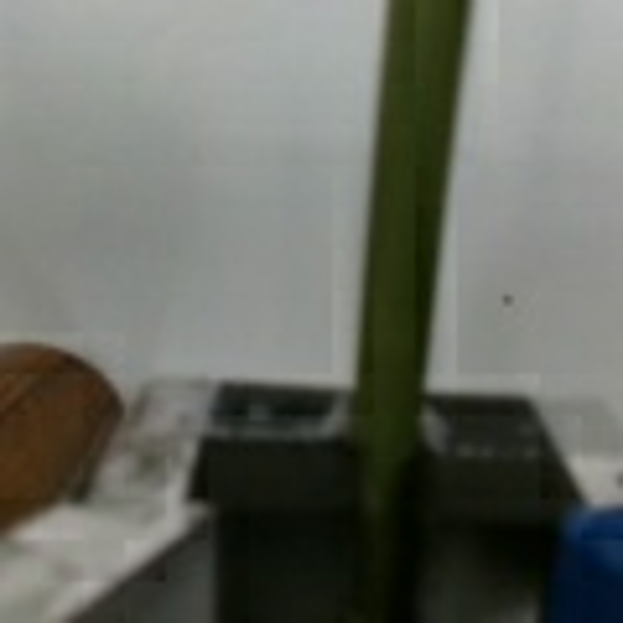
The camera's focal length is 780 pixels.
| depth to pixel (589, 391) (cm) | 35.9 |
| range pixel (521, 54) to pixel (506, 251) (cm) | 7.9 |
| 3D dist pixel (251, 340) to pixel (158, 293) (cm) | 4.6 |
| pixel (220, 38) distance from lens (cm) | 31.4 |
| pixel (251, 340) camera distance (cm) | 35.3 |
